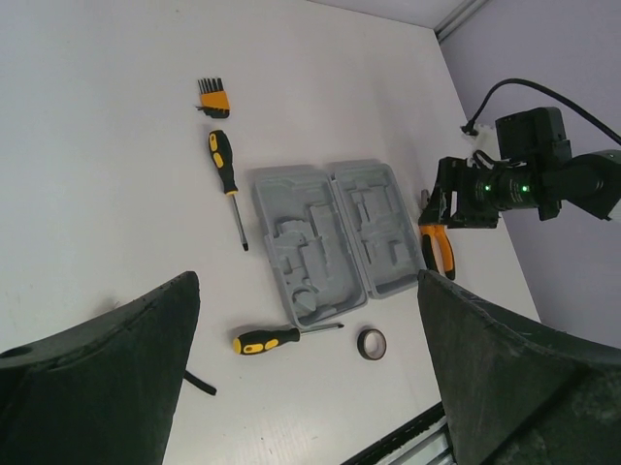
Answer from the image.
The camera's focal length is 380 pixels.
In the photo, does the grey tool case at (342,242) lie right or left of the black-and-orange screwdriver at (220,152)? right
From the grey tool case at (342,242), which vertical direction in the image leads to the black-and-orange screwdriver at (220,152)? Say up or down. up
